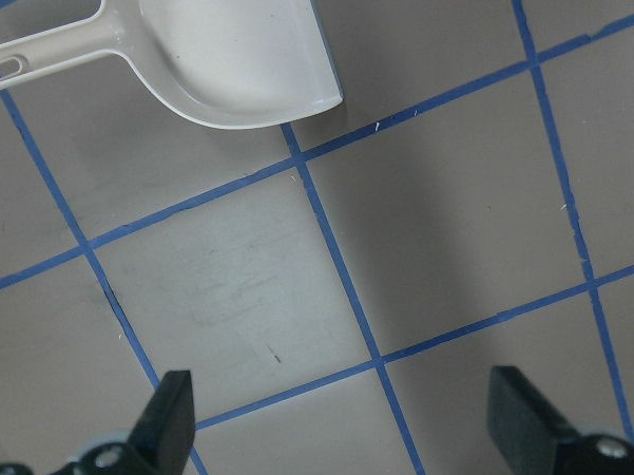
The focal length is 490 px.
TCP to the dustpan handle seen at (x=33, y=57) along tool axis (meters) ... 0.263
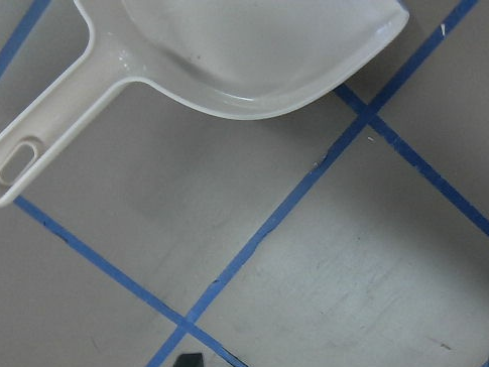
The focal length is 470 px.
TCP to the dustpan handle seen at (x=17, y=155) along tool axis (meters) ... 0.180
